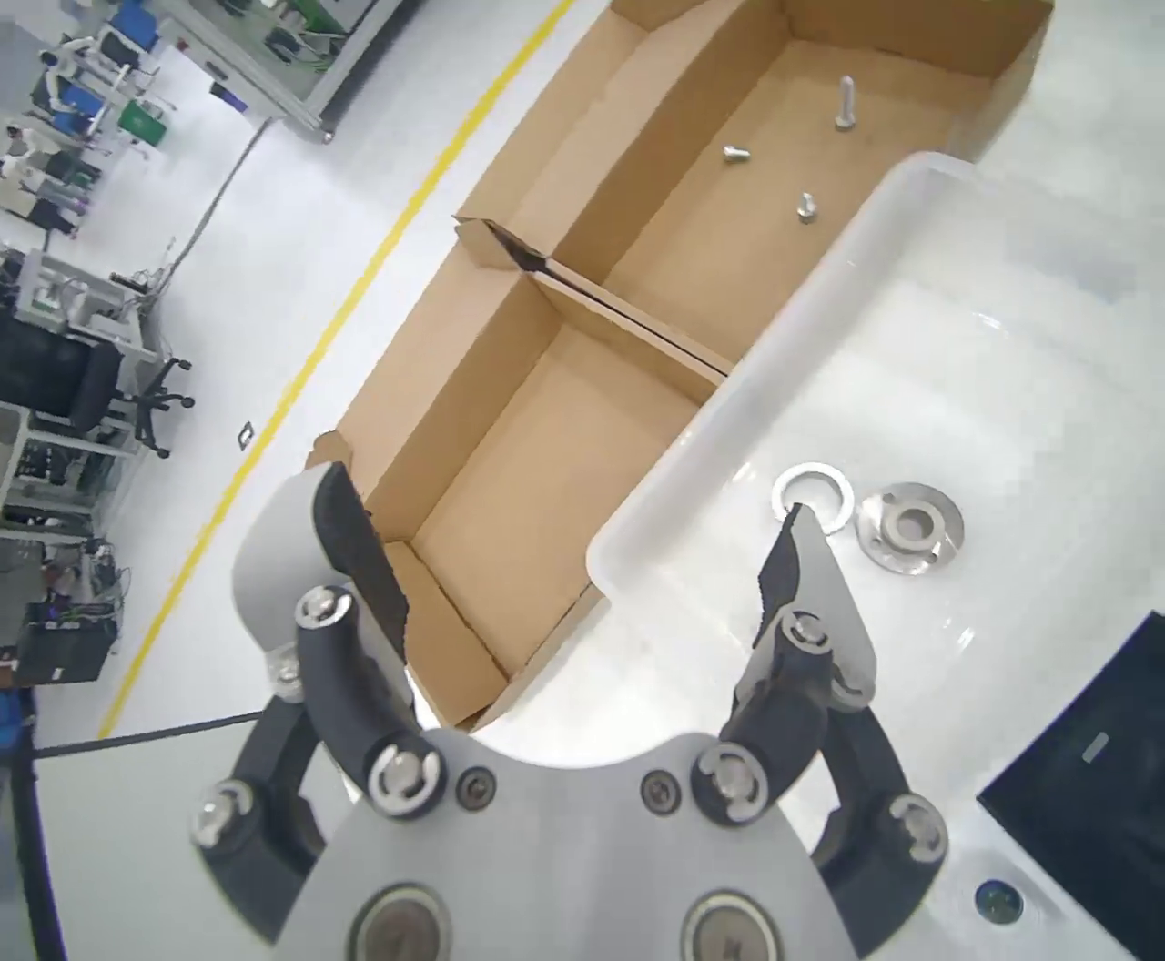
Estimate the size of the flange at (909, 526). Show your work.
True span: about 5.6 cm
Edge pixels: (898, 483), (921, 574)
Span in pixels = sqrt((921 - 898)^2 + (574 - 483)^2) = 94 px
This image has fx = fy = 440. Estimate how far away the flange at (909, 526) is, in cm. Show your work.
Depth = focal length * true span / span in pixels = 440 * 5.6 / 94 = 26.2 cm
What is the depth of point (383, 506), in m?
0.441
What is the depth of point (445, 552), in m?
0.445
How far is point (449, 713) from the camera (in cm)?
30.5
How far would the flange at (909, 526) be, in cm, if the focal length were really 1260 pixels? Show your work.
Depth = focal length * true span / span in pixels = 1260 * 5.6 / 94 = 75.1 cm
